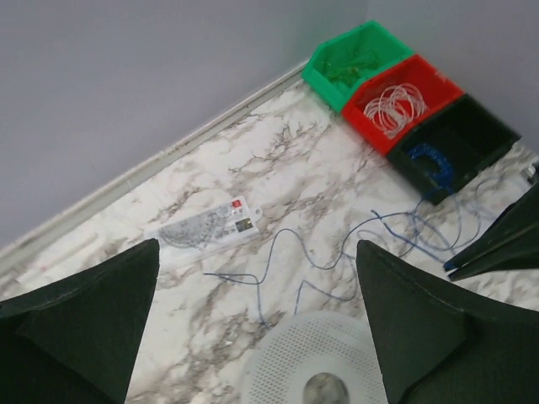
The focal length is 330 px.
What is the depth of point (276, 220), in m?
0.552
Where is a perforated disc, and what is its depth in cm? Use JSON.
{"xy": [317, 342], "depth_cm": 40.7}
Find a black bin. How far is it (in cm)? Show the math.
Pixel: (463, 139)
Edges: (409, 180), (492, 115)
Apparent span = sqrt((492 - 409)**2 + (180 - 115)**2) = 105 px
Physical span ~ 18.3 cm
Distance = focal length * physical span / apparent span = 330 * 18.3 / 105 = 57.5 cm
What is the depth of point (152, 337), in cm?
46.6
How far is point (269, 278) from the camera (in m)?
0.509
